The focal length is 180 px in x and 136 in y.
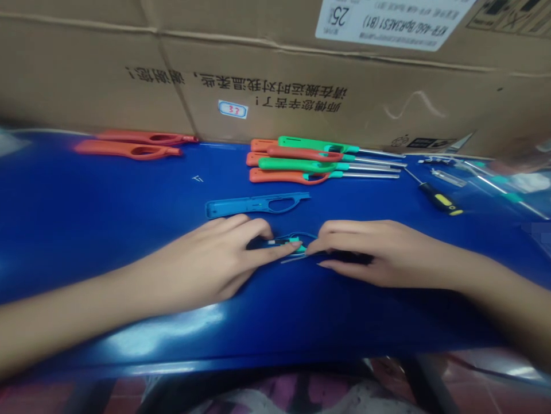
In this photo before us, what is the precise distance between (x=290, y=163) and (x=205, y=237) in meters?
0.189

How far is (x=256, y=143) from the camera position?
0.331 metres

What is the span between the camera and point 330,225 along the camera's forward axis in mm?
199

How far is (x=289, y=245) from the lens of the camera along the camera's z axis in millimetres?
211

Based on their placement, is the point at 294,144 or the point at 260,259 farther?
the point at 294,144

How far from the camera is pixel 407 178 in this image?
0.337m

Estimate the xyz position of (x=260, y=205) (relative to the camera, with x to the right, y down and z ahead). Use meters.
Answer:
(-0.022, -0.003, 0.265)

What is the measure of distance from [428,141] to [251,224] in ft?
1.384

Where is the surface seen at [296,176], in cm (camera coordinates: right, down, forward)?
(3.4, -6.3, 29.1)

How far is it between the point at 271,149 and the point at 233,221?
17.2 cm

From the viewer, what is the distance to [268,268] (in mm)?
203

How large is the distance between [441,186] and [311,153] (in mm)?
401

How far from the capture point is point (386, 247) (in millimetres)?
162

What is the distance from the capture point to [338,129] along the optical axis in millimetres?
330

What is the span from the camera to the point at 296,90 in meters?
0.257

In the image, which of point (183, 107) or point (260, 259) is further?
point (183, 107)

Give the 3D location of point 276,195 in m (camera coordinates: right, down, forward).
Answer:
(0.001, -0.023, 0.277)

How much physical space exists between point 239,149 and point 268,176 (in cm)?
10.4

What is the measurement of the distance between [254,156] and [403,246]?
265 millimetres

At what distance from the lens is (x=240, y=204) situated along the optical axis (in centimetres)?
26.5
